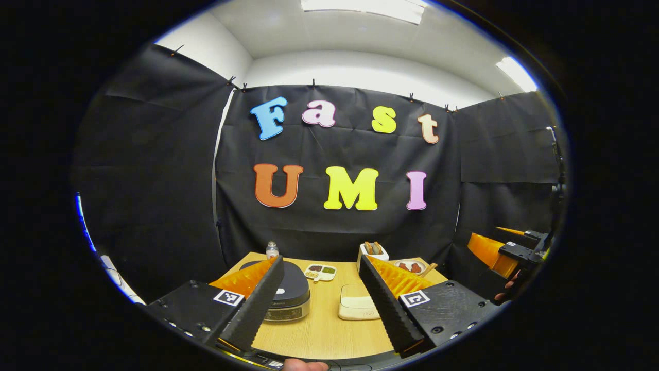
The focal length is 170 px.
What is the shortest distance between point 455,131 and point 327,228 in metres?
1.304

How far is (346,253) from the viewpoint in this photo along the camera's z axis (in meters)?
0.954

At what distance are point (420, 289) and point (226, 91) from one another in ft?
4.564

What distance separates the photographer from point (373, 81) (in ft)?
3.581

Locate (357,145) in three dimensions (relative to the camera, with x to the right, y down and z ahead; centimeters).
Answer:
(17.6, -29.8, 99.1)

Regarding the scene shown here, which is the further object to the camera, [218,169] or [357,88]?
[357,88]

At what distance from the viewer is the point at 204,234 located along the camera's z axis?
30.48 inches

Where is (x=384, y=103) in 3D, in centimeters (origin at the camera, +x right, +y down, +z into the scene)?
(41.1, -70.4, 101.7)

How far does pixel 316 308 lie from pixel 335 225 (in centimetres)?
58.0

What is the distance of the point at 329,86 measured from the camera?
3.324 ft

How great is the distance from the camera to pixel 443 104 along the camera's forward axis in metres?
1.047

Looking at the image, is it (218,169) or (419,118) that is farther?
(419,118)

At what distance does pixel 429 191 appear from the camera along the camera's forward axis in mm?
966

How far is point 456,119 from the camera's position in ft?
3.186

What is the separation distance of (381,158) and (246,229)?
3.255ft

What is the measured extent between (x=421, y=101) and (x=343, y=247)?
1394 mm

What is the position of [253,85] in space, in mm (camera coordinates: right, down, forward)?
(-615, -938, 979)

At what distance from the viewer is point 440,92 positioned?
1066 mm

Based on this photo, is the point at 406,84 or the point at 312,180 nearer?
the point at 312,180

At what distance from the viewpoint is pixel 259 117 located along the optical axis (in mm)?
958

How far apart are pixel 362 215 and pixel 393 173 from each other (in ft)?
1.175
